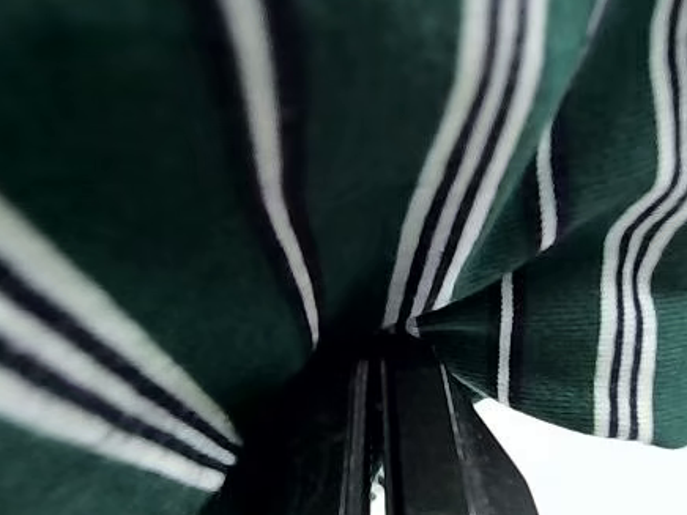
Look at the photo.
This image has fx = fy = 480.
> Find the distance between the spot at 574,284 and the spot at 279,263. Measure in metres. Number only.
0.052
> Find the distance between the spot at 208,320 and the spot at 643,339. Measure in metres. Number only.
0.075
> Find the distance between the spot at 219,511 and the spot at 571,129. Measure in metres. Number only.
0.075
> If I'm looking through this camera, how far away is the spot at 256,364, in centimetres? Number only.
6.9
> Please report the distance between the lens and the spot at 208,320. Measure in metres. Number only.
0.062
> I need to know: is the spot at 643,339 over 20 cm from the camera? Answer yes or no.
no
